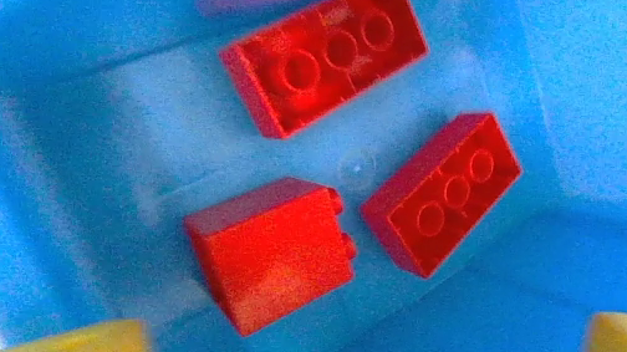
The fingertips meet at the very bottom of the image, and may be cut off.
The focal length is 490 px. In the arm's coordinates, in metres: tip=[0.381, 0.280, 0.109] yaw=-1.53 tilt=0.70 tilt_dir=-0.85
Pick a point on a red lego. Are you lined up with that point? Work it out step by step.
Red lego: at (431, 204)
Spot straight below the gripper: (264, 278)
Error right in the image ≈ 0.070 m
Error up in the image ≈ 0.014 m
Image right, in the arm's axes = (cos(yaw), sin(yaw)) = (cos(-1.53), sin(-1.53)) = (0.041, -0.999)
Image up, in the arm's axes = (-sin(yaw), cos(yaw)) = (0.999, 0.041)
Move = error right · image right + error up · image up = 0.070 · (0.041, -0.999) + 0.014 · (0.999, 0.041) = (0.017, -0.069) m
New position = tip + move = (0.381, 0.280) + (0.017, -0.069) = (0.398, 0.211) m
Distance to move = √(0.017² + (-0.069)²) = 0.071 m
Lined up (within 0.02 m)? 0.071 ≥ 0.02, so no
